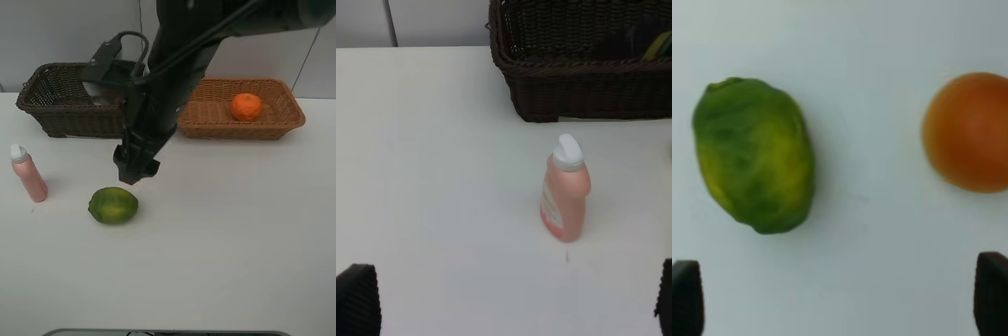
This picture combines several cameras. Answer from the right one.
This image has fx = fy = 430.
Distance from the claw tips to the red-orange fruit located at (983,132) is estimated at 13.6cm.
